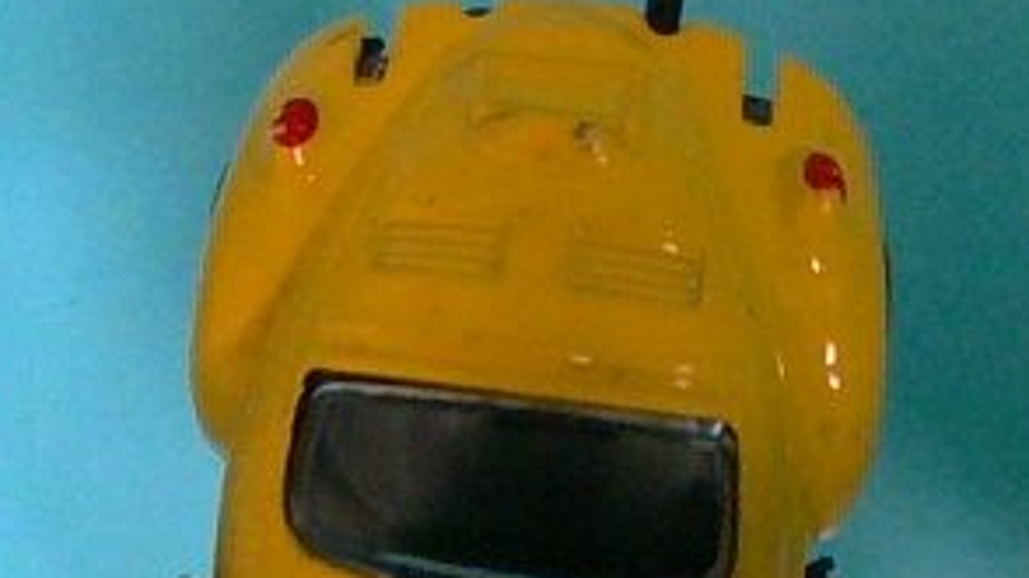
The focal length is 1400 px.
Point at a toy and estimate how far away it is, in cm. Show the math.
Position in the image: (540, 324)
Endpoints: (218, 535), (820, 535)
Apparent size = 820 - 218 = 602 px
Physical size: about 3.7 cm
Depth = focal length * physical size / apparent size = 1400 * 3.7 / 602 = 8.6 cm
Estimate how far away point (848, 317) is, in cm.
8.6
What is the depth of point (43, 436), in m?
0.167
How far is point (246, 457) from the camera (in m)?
0.086
